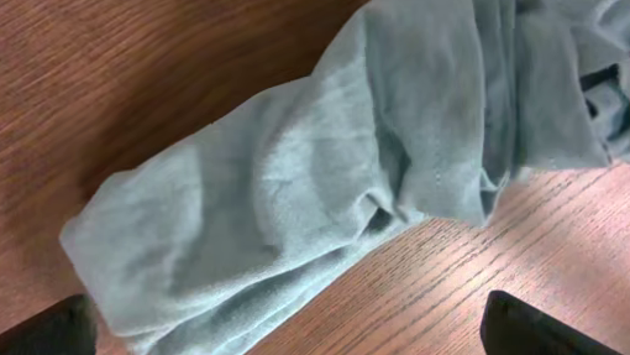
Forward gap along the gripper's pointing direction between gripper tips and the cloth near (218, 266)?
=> It's 5.8 cm.
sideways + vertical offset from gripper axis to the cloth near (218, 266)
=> It's 2.9 cm left and 3.3 cm down.
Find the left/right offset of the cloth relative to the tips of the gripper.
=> That's 2.9 cm left.
